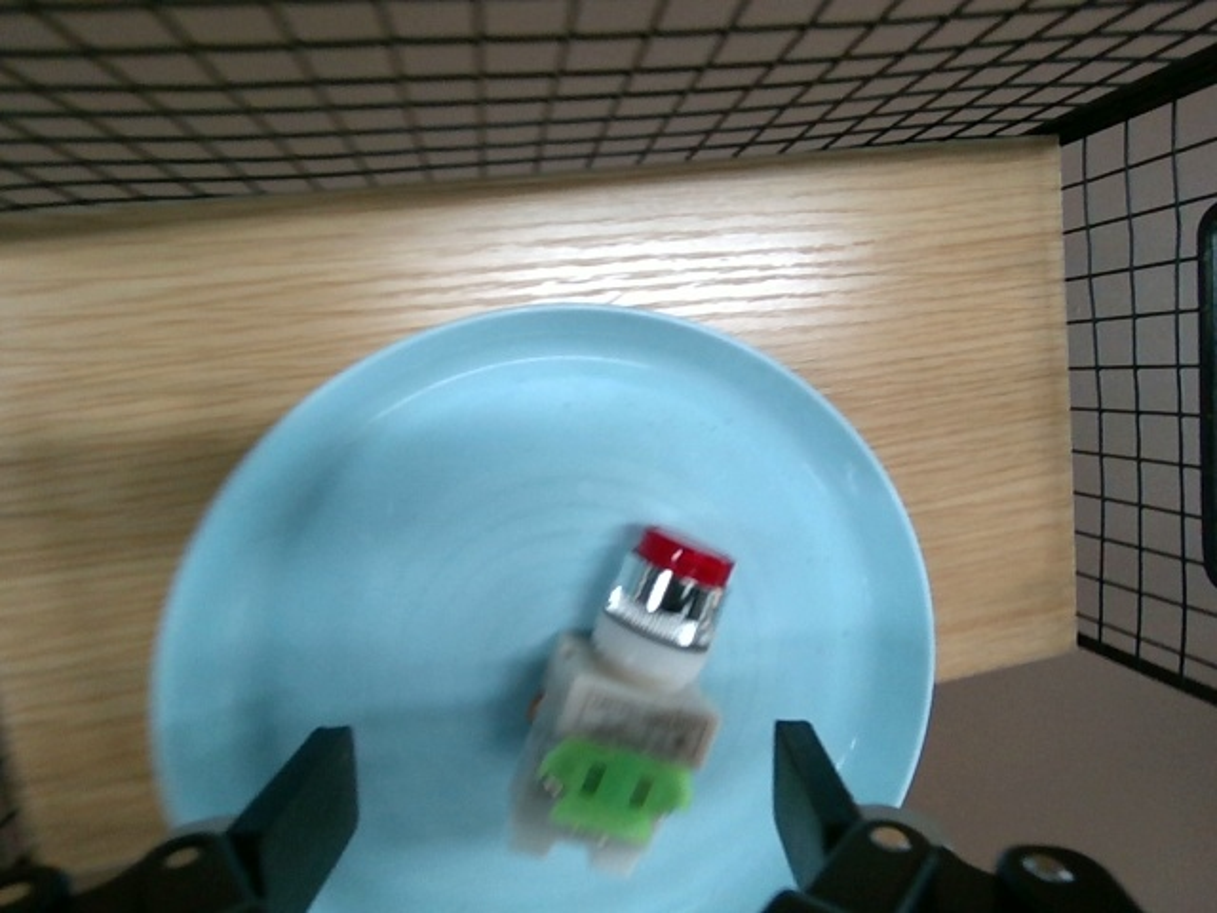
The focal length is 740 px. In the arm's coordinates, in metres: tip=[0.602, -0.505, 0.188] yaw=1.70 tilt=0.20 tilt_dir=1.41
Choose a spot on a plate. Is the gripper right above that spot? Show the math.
Plate: pixel (381, 571)
Going straight down, the gripper lands at: (561, 716)
Error right in the image: about -0.042 m
Error up in the image: about 0.035 m
Image right, in the arm's axes = (cos(yaw), sin(yaw)) = (cos(1.70), sin(1.70)) = (-0.129, 0.992)
Image up, in the arm's axes = (-sin(yaw), cos(yaw)) = (-0.992, -0.129)
Move = error right * image right + error up * image up = -0.042 * (-0.129, 0.992) + 0.035 * (-0.992, -0.129) = (-0.029, -0.046) m
Goal = tip + move = (0.602, -0.505) + (-0.029, -0.046) = (0.573, -0.551) m
Length of the move = sqrt((-0.029)^2 + (-0.046)^2) = 0.054 m
Lined up (within 0.02 m)? 0.054 >= 0.02, so no
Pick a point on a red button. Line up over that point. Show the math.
Red button: pixel (632, 708)
Going straight down, the gripper lands at: (561, 716)
Error right in the image: about 0.017 m
Error up in the image: about 0.001 m
Image right, in the arm's axes = (cos(yaw), sin(yaw)) = (cos(1.70), sin(1.70)) = (-0.129, 0.992)
Image up, in the arm's axes = (-sin(yaw), cos(yaw)) = (-0.992, -0.129)
Move = error right * image right + error up * image up = 0.017 * (-0.129, 0.992) + 0.001 * (-0.992, -0.129) = (-0.003, 0.017) m
Goal = tip + move = (0.602, -0.505) + (-0.003, 0.017) = (0.599, -0.488) m
Length of the move = sqrt((-0.003)^2 + 0.017^2) = 0.017 m
Lined up to begin with (within 0.02 m)? 0.017 < 0.02, so yes
